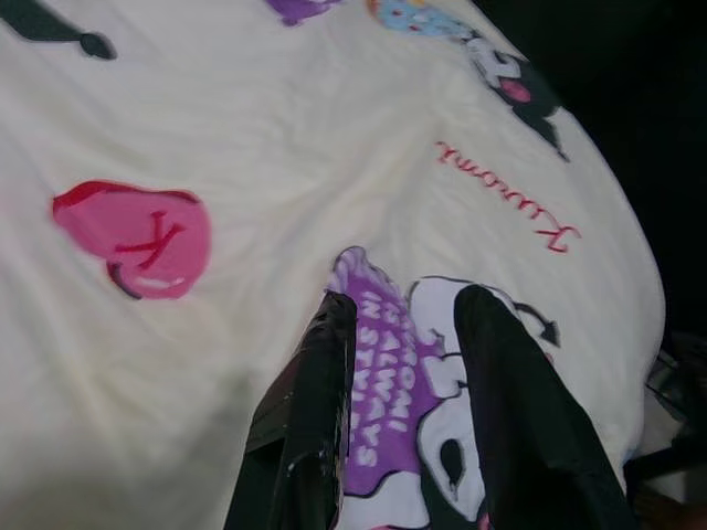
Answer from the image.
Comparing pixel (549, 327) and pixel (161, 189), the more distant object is pixel (549, 327).
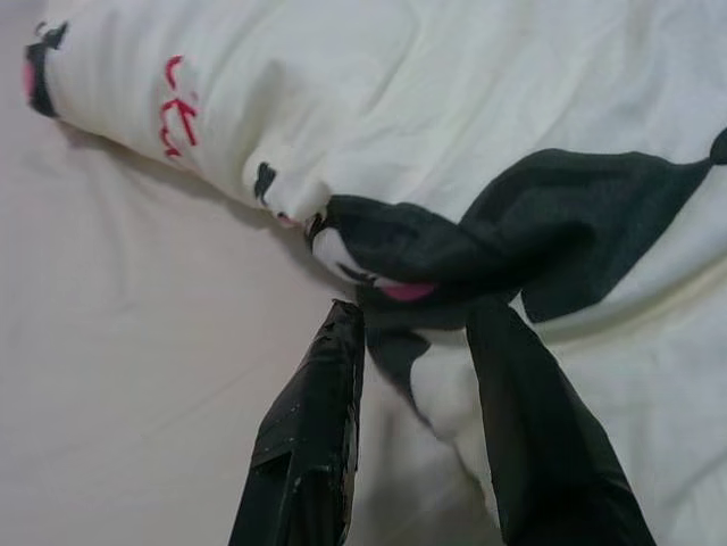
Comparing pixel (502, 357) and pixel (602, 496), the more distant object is pixel (502, 357).
